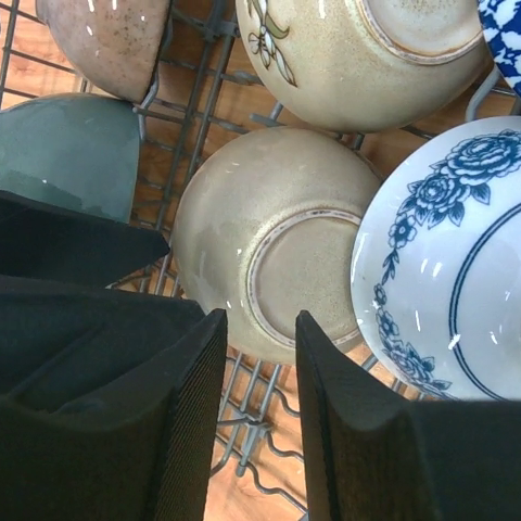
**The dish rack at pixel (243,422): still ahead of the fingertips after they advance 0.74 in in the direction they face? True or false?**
True.

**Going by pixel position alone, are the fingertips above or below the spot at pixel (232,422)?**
Above.

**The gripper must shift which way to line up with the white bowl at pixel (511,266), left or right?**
Right.

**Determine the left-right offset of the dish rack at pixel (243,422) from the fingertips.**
17 mm left.

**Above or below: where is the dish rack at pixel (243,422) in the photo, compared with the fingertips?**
Below.

